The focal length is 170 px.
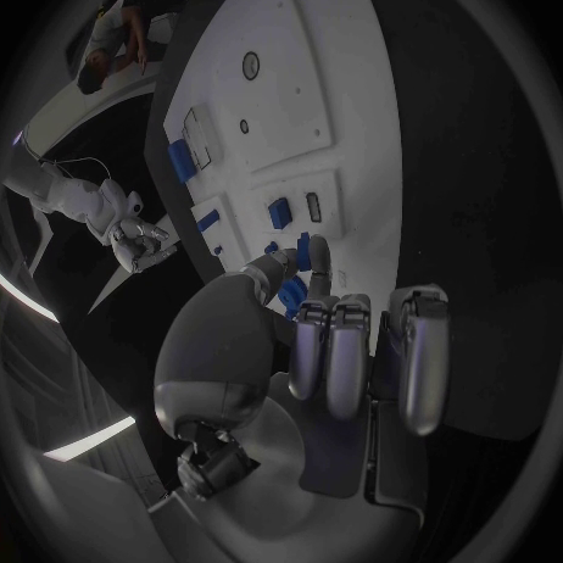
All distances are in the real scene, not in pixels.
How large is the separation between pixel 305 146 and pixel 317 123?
0.77 inches

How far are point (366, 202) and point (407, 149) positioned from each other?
0.161ft

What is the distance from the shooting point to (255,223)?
222 mm

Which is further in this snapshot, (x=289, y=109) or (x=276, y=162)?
(x=276, y=162)

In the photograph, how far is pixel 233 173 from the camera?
0.663 ft

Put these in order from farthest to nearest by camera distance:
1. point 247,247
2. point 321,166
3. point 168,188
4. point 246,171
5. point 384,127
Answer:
point 168,188 > point 247,247 > point 246,171 > point 321,166 > point 384,127

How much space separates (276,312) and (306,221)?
0.237 metres

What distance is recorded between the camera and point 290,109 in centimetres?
10.5

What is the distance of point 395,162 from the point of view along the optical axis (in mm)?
89

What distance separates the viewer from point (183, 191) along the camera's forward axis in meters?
0.361

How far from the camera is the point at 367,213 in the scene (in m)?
0.125

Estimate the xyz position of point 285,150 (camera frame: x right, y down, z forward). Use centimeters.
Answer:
(0.3, -9.4, 13.1)

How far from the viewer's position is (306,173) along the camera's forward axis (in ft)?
0.449

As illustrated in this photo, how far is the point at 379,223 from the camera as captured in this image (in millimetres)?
122

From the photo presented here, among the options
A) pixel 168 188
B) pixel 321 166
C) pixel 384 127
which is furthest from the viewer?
pixel 168 188

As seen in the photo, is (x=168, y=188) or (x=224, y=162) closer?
(x=224, y=162)

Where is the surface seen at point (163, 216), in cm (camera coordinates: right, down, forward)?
(-102.8, -45.3, 119.1)

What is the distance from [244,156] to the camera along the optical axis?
0.537ft

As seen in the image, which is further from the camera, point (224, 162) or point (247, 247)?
point (247, 247)

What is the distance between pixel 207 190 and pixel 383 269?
0.292 m

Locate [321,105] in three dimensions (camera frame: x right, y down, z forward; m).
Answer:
(0.028, -0.102, 0.091)

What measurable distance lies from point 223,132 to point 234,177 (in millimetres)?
52

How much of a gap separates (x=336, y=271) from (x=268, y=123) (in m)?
0.142
